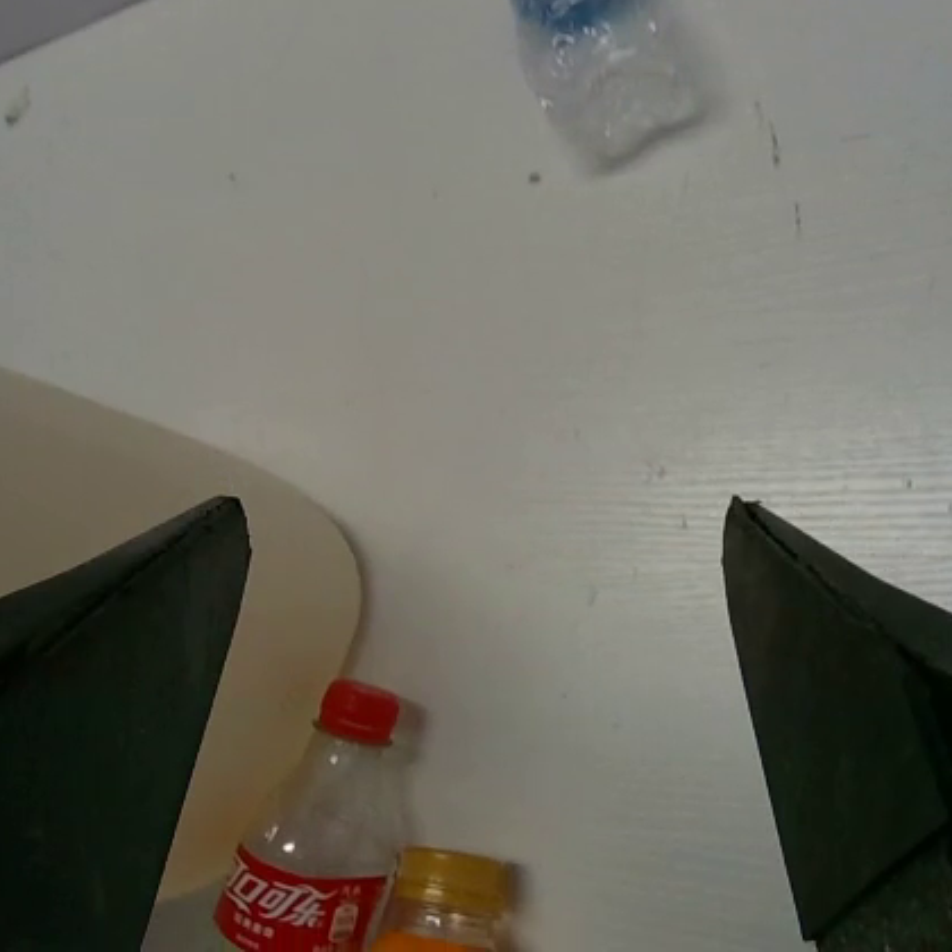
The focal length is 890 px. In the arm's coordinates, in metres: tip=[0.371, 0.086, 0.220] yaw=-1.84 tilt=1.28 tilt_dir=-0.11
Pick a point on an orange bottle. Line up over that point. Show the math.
Orange bottle: pixel (447, 901)
Spot straight below the gripper: (769, 643)
Offset right in the picture ≈ -0.114 m
Offset up in the picture ≈ -0.087 m
Picture right, in the arm's axes = (cos(yaw), sin(yaw)) = (cos(-1.84), sin(-1.84)) = (-0.266, -0.964)
Picture up, in the arm's axes = (-sin(yaw), cos(yaw)) = (0.964, -0.266)
Move = offset right * picture right + offset up * picture up = -0.114 * (-0.266, -0.964) + (-0.087) * (0.964, -0.266) = (-0.054, 0.133) m
Goal = tip + move = (0.371, 0.086) + (-0.054, 0.133) = (0.317, 0.219) m
Length of the move = sqrt((-0.054)^2 + 0.133^2) = 0.144 m
Lined up before the move (within 0.02 m)? 0.144 >= 0.02, so no
